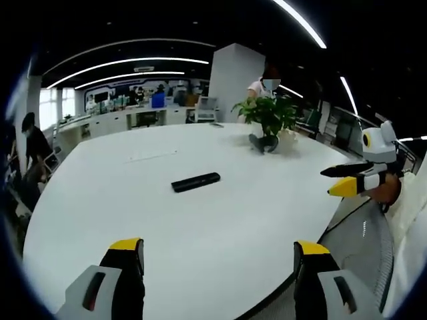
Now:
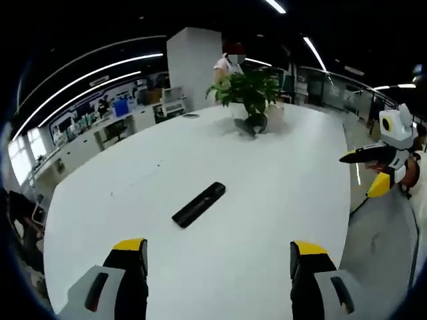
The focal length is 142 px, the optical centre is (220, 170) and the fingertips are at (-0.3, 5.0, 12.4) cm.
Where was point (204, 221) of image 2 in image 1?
[195, 193]
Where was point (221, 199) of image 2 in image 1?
[214, 183]
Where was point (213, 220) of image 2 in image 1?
[201, 194]
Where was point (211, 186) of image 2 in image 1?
[209, 174]
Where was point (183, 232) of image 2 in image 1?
[175, 195]
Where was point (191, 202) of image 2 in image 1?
[190, 178]
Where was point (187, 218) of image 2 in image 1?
[183, 187]
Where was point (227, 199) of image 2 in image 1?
[220, 185]
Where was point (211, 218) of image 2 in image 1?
[200, 193]
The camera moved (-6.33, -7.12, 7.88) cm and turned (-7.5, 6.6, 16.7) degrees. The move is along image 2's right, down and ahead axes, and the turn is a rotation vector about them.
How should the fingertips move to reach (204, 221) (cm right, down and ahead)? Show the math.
Same point in image 1: (195, 193)
Lens distortion: small
Corrected for the turn = (195, 193) rotated by (7.5, -6.6, -16.7) degrees = (184, 183)
Parallax in y = 183 - 221 = -38 px
Pixels from centre = 183 - 170 = 13 px
Depth = (focal length * move down - pixels from centre * move ahead) / parallax = (142 * (-7.12) - 13 * 7.88) / (-38) = (-1011.04 - 102.44) / (-38) = -1113.48 / (-38) = 29.3 cm
Right of the camera ~ -3.4 cm
Down from the camera ~ 11.0 cm
Offset = (right, down, depth) - fingertips = (-3.4, 11.0, 29.3) - (-0.3, 5.0, 12.4) = (-3.1, 6.0, 16.9) cm
Would the fingertips close on that exact spot? no
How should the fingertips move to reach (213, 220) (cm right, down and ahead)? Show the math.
Same point in image 1: (201, 194)
Lens distortion: small
Corrected for the turn = (201, 194) rotated by (7.5, -6.6, -16.7) degrees = (190, 183)
Parallax in y = 183 - 220 = -37 px
Pixels from centre = 183 - 170 = 13 px
Depth = (focal length * move down - pixels from centre * move ahead) / parallax = (142 * (-7.12) - 13 * 7.88) / (-37) = (-1011.04 - 102.44) / (-37) = -1113.48 / (-37) = 30.1 cm
Right of the camera ~ -1.6 cm
Down from the camera ~ 11.1 cm
Offset = (right, down, depth) - fingertips = (-1.6, 11.1, 30.1) - (-0.3, 5.0, 12.4) = (-1.3, 6.1, 17.7) cm
Would the fingertips close on that exact spot? no
